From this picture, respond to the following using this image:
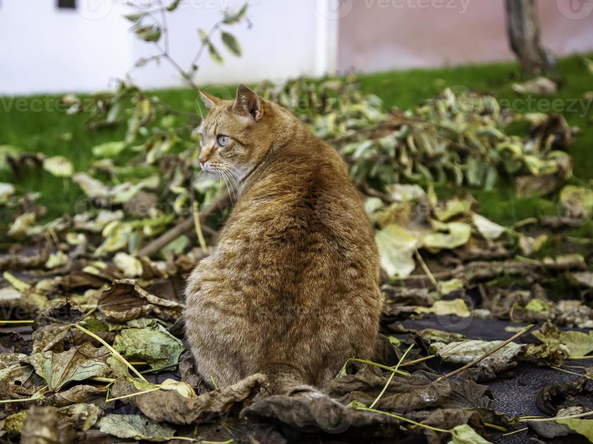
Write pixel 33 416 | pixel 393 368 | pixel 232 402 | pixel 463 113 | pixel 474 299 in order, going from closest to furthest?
1. pixel 33 416
2. pixel 232 402
3. pixel 393 368
4. pixel 474 299
5. pixel 463 113

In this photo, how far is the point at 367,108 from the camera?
18.9 ft

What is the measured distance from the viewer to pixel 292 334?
7.23 ft

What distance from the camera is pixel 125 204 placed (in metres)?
5.02

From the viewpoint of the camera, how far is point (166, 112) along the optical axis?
6.03m

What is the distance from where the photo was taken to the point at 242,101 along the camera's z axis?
3.07 m

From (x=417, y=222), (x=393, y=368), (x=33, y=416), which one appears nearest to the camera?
(x=33, y=416)

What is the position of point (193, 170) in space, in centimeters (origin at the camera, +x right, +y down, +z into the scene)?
(-89, -45, 501)

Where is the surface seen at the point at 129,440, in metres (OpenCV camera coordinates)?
(-0.59, 0.77, 2.01)

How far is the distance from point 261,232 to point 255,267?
0.17 meters

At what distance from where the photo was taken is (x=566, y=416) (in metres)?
2.17

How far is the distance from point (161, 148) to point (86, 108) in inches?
27.0

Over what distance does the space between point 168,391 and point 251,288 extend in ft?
1.61

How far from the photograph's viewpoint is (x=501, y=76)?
8.05 m

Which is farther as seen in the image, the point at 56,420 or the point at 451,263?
the point at 451,263

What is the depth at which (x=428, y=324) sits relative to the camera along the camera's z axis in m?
3.33

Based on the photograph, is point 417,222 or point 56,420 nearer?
point 56,420

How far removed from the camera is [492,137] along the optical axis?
5250mm

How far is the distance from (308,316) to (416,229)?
2.41 metres

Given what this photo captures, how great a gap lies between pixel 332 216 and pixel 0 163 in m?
4.99

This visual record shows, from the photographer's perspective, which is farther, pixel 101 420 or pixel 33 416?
pixel 101 420

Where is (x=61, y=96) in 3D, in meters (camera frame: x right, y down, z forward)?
(-3.77, -2.01, 9.12)

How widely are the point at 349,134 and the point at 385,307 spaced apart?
2197mm
